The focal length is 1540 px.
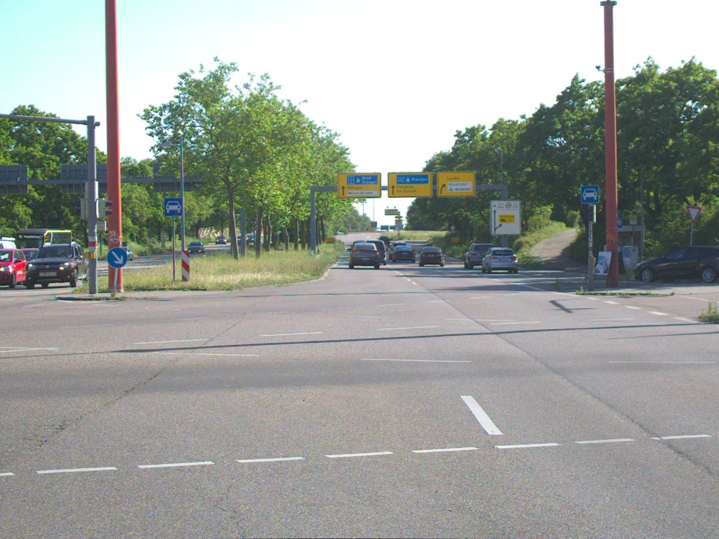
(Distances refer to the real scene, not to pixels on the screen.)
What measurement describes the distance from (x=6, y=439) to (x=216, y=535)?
4.31 m

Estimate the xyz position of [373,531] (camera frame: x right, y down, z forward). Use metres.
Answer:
(0.07, 1.42, 8.43)

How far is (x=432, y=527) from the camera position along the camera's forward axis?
866 centimetres

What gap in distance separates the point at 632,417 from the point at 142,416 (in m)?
4.43

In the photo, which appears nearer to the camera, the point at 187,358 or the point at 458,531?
the point at 458,531

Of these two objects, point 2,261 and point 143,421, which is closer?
point 143,421

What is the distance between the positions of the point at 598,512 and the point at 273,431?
415cm

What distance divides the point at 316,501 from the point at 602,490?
1.89 metres

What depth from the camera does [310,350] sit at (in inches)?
868

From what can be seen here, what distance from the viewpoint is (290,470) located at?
1079 cm

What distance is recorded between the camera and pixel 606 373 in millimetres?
18449

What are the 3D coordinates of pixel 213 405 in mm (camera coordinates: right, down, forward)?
(-1387, 1289, 14619)

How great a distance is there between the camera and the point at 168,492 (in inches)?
382

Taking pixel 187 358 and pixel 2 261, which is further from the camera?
pixel 2 261

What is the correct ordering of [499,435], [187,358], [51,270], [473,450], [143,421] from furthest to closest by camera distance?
[51,270] → [187,358] → [143,421] → [499,435] → [473,450]

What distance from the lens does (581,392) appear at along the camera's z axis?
1607 centimetres

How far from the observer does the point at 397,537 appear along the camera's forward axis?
27.2 feet

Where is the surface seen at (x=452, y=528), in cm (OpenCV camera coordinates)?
(51, 142, 852)

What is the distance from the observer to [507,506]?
9.30 meters

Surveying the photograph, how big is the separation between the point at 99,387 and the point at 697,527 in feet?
29.6

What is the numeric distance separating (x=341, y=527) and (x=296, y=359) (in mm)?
11737

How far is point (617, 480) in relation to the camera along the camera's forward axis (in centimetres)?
1031

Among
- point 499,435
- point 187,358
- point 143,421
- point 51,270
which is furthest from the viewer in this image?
point 51,270
